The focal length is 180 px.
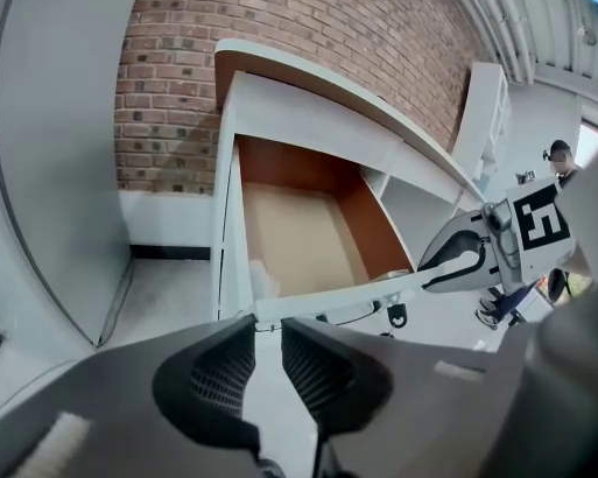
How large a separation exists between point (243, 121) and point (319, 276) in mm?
281

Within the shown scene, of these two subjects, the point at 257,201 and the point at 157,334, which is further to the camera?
the point at 157,334

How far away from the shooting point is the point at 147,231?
25.10 inches

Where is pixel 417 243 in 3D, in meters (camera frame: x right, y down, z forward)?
(0.537, 0.022, 0.740)

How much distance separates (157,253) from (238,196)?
82.2 centimetres

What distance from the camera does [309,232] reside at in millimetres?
368

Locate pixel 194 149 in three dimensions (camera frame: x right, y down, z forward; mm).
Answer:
(-417, -367, 583)

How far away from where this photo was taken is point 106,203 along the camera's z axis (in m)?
0.397

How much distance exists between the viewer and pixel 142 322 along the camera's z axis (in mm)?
471

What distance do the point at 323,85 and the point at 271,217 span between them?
0.243 metres

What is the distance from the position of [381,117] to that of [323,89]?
10.5cm

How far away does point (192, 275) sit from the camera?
74.4 cm

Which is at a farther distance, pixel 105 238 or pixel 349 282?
pixel 105 238

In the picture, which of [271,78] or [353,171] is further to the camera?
[353,171]

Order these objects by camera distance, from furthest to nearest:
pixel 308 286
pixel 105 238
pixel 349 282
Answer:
pixel 105 238 → pixel 349 282 → pixel 308 286

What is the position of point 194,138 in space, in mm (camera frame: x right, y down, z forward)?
(-406, -407, 558)

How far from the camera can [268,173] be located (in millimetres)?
362

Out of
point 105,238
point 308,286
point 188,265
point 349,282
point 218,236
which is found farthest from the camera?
point 188,265

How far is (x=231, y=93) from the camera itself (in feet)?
0.543

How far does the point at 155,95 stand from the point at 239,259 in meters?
0.761

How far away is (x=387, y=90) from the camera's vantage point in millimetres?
758

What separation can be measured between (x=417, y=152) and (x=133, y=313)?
1048 mm

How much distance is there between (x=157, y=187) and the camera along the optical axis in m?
0.592
